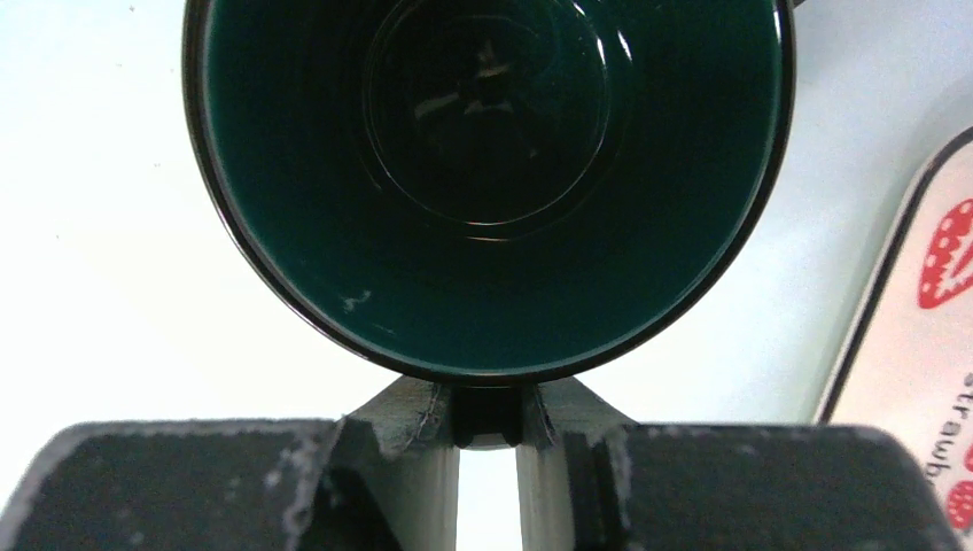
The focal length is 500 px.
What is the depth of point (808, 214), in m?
0.232
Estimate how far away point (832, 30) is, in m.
0.213
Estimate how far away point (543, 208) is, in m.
0.153
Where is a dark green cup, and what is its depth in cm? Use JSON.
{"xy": [487, 172], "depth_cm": 15.1}
